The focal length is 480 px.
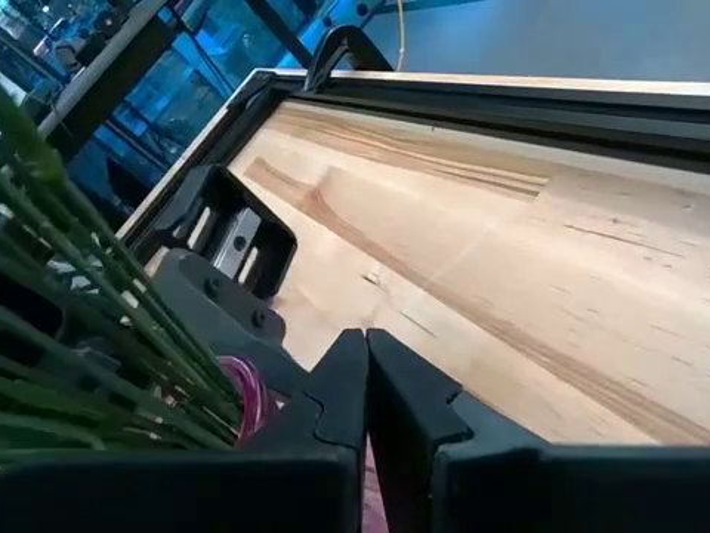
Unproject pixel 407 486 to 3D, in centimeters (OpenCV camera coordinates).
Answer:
(0.8, 3.3, 7.2)

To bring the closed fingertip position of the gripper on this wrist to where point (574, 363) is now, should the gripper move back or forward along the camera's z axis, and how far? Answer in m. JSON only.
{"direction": "forward", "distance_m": 0.071}

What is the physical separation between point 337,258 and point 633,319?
171 mm

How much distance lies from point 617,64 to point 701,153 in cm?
156.8

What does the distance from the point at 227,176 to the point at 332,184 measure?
0.616ft

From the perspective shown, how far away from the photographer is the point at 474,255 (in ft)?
0.78

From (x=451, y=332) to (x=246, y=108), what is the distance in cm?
42.1

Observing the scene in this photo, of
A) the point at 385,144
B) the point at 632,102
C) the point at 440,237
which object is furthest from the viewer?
the point at 385,144

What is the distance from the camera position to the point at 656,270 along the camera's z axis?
18.1 cm

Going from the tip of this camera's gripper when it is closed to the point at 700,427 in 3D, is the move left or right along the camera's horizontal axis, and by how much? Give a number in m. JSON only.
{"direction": "right", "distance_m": 0.099}

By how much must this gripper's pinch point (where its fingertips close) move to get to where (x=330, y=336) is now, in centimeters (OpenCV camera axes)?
(-1.7, 2.1, 15.9)

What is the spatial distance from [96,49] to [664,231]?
953 mm

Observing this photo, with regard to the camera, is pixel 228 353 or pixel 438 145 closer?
pixel 228 353

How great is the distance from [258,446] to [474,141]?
25.9cm

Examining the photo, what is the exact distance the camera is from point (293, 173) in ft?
1.36

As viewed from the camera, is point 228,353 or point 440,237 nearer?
point 228,353

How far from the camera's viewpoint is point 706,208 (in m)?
0.18

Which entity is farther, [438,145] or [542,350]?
[438,145]

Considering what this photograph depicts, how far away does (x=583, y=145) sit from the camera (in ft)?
0.76

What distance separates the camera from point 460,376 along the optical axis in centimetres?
20.5

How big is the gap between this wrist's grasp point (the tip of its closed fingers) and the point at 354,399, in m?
0.04

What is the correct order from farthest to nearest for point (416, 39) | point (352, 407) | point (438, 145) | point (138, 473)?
point (416, 39), point (438, 145), point (352, 407), point (138, 473)

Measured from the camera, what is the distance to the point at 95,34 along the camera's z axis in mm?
871

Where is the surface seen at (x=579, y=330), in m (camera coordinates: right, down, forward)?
(0.084, 0.024, 0.186)

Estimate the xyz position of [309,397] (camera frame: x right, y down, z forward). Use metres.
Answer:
(-0.007, 0.019, 0.071)

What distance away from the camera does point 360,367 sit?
0.274 feet

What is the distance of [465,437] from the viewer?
0.202ft
